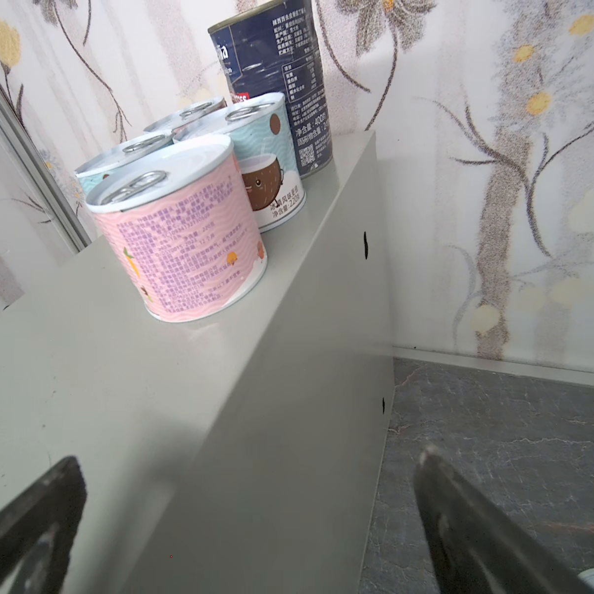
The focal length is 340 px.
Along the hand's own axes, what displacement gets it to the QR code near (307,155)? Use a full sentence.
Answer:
Shift 4.7 centimeters to the right, 5.5 centimeters up and 20.8 centimeters forward.
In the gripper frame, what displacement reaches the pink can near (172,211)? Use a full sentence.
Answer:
It's 3.0 centimeters to the left, 5.1 centimeters up and 7.5 centimeters forward.
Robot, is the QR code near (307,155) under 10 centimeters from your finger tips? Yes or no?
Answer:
no
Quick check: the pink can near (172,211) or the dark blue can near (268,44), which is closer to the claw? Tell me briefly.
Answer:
The nearer one: the pink can.
